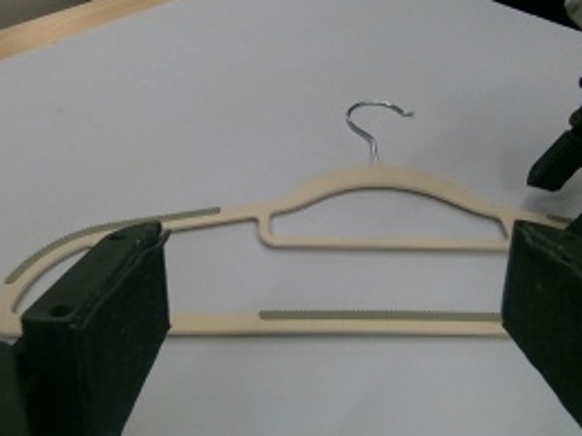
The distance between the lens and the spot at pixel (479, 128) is 362 mm.
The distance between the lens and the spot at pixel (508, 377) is 228 mm.
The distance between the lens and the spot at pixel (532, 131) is 364 mm.
